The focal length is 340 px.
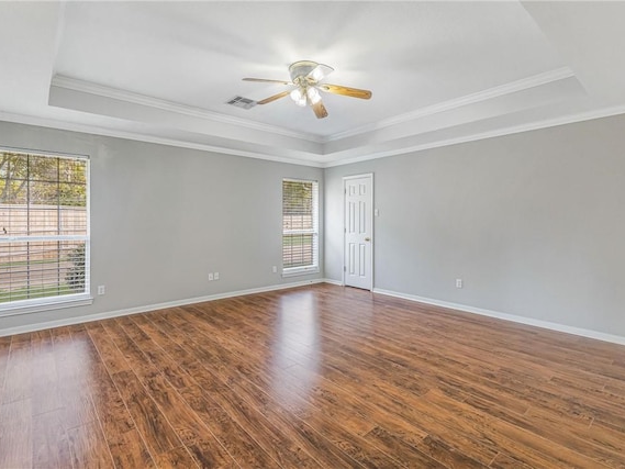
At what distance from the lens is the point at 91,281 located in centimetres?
432

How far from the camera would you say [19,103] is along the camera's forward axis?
3.37 meters

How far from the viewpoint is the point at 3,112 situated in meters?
3.61

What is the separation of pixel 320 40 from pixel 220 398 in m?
2.90

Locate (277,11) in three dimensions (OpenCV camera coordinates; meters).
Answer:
(-0.25, -1.56, 2.35)

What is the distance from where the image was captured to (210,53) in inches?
114

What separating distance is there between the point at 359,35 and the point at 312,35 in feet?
1.23

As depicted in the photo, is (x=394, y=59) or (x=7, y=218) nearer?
(x=394, y=59)

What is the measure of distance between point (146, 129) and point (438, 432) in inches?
176

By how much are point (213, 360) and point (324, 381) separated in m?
1.10

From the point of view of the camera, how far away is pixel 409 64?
3171 mm

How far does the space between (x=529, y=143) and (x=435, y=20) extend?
8.60 ft

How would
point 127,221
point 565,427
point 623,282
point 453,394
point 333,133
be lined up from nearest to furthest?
point 565,427 < point 453,394 < point 623,282 < point 127,221 < point 333,133

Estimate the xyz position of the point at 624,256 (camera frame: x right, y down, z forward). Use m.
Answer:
(3.34, 0.24, 3.68)

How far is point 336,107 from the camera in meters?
4.34

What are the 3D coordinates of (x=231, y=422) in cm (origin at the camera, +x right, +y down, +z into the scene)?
(-53, 122, 218)

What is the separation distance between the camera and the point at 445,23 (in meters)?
2.52

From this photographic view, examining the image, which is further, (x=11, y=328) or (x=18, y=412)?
(x=11, y=328)

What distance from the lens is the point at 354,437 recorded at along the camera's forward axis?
6.70 ft

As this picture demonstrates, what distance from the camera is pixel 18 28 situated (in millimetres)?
2030

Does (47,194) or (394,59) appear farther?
(47,194)

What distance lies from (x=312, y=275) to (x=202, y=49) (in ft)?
16.0

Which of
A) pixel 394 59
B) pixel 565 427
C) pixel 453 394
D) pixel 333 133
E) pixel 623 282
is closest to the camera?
pixel 565 427
